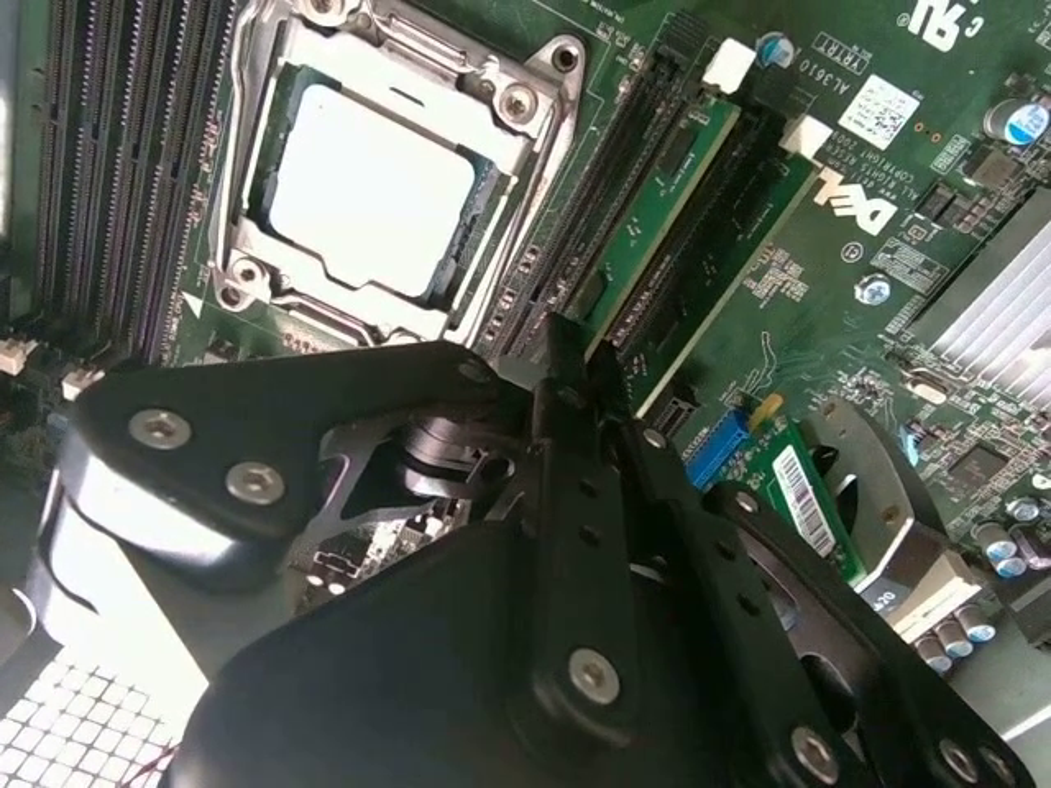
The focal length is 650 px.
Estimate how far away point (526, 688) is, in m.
0.063
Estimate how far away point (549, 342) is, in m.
0.152
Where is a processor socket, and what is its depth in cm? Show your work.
Pixel: (385, 173)
Opposite edges: (235, 148), (541, 201)
Size in pixels = sqrt((541 - 235)^2 + (201 - 148)^2) = 311 px
Physical size ≈ 7.6 cm
Depth = focal length * physical size / size in pixels = 650 * 7.6 / 311 = 15.9 cm
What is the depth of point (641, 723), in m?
0.069
